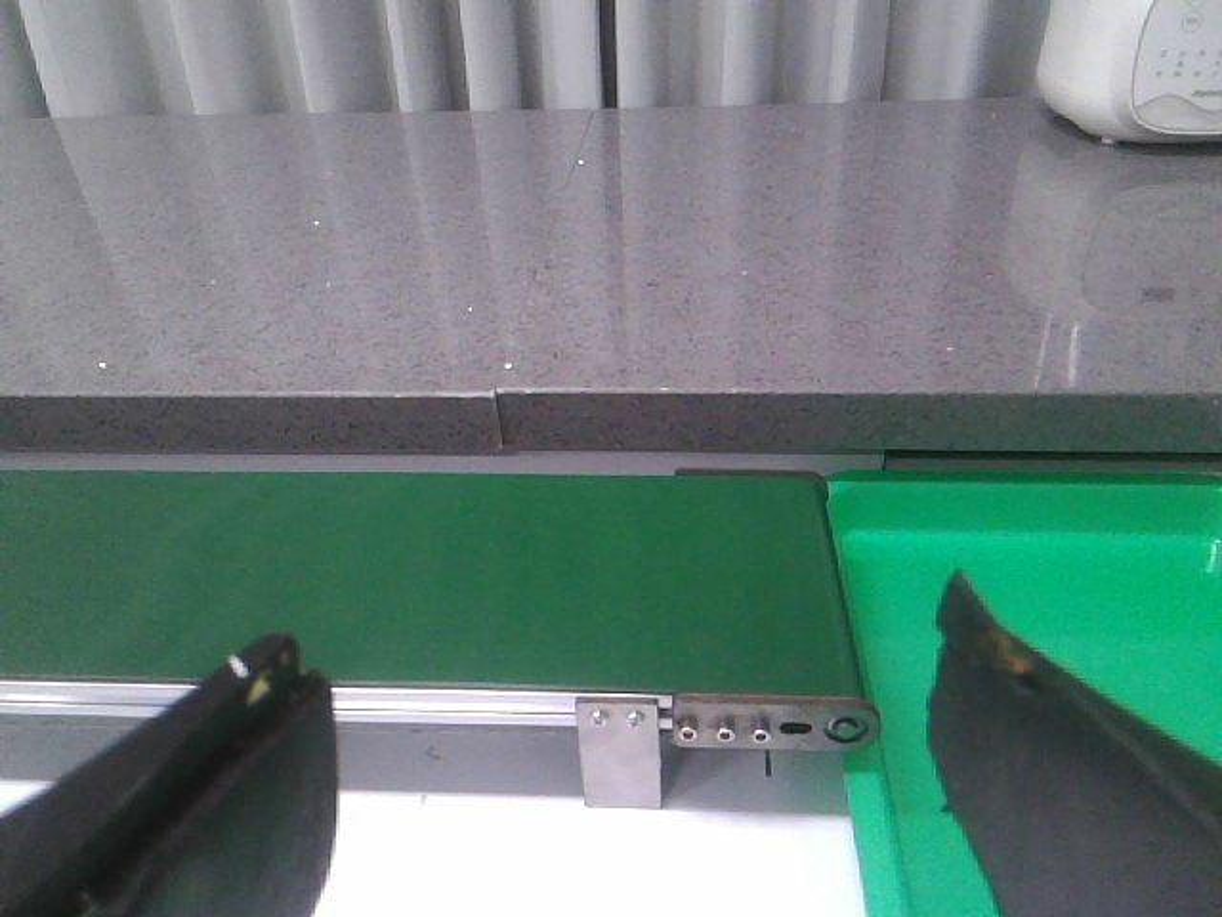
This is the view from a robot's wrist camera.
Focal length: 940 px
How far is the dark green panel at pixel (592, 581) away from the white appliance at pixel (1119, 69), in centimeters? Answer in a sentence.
They're about 69cm apart.

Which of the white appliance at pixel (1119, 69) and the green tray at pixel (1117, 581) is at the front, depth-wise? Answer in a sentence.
Pretty sure it's the green tray.

